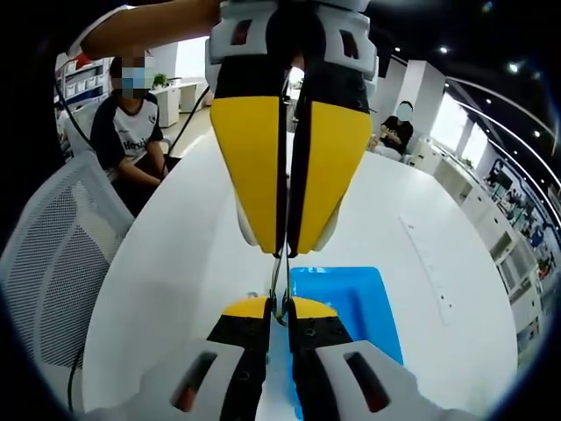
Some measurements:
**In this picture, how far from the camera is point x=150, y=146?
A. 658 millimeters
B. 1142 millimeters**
A.

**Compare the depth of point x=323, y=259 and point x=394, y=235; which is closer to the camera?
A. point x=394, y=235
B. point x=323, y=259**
B.

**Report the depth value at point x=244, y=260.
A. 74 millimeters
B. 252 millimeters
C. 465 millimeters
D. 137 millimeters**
B.

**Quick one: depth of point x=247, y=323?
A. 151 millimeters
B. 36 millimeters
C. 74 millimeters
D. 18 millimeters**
C.

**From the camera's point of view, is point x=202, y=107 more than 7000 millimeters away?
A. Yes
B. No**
B.

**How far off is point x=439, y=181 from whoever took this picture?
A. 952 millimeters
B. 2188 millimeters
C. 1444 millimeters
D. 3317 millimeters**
B.

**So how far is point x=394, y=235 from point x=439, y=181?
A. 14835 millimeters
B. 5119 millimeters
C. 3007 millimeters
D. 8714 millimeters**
C.

